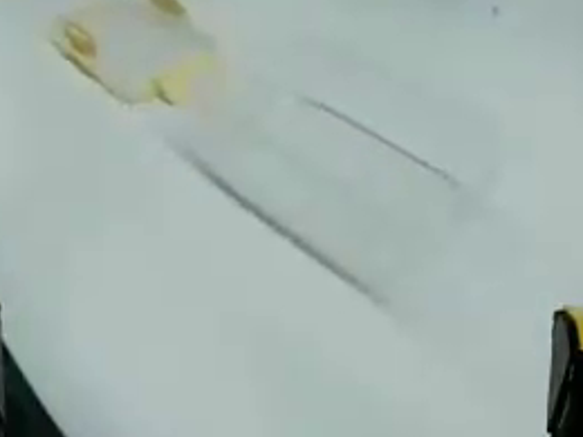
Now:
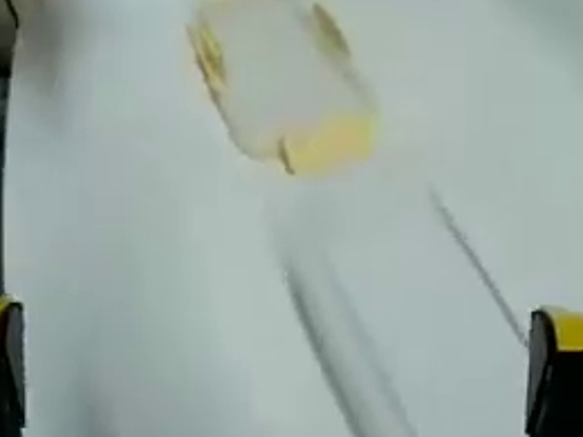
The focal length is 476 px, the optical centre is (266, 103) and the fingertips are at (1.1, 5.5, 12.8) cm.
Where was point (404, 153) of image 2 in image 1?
[257, 69]
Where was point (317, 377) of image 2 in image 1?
[263, 230]
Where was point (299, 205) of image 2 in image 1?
[185, 122]
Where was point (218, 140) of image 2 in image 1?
[99, 100]
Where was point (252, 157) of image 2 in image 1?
[134, 103]
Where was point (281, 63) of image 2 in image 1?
[134, 38]
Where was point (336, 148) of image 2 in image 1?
[201, 79]
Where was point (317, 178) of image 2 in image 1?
[194, 102]
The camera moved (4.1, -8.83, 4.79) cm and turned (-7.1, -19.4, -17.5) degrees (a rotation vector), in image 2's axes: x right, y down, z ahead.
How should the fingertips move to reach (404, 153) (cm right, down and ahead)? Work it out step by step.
Same point in image 1: (257, 69)
Lens distortion: small
Corrected for the turn = (257, 69) rotated by (7.1, 19.4, 17.5) degrees = (444, 30)
Disparity in y = 30 - 153 = -123 px
Pixels from centre = 30 - 103 = -73 px
Depth = (focal length × move down - pixels from centre × move ahead) / disparity = (476 × (-8.83) - (-73) × 4.79) / (-123) = (-4203.08 - (-349.67)) / (-123) = -3853.41 / (-123) = 31.3 cm
Right of the camera ≈ 9.4 cm
Down from the camera ≈ 3.4 cm
From the fingertips = (right, down, depth) - fingertips = (9.4, 3.4, 31.3) - (1.1, 5.5, 12.8) = (8.3, -2.1, 18.5) cm
Would closing now pinch that exact spot? no
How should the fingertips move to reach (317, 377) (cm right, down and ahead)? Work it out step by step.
Same point in image 1: (263, 230)
Lens distortion: too large to triangulate
Estimated depth ≈ 20.4 cm
Right of the camera ≈ 2.5 cm
Down from the camera ≈ 13.4 cm
From the fingertips = (right, down, depth) - fingertips = (2.5, 13.4, 20.4) - (1.1, 5.5, 12.8) = (1.4, 7.9, 7.6) cm
Would closing now pinch that exact spot? no
